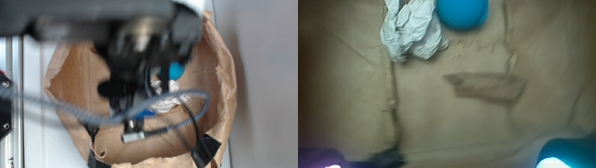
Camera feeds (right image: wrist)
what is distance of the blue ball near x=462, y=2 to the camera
18 cm.
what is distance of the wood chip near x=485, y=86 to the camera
21 cm.
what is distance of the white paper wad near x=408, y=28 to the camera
17 cm.
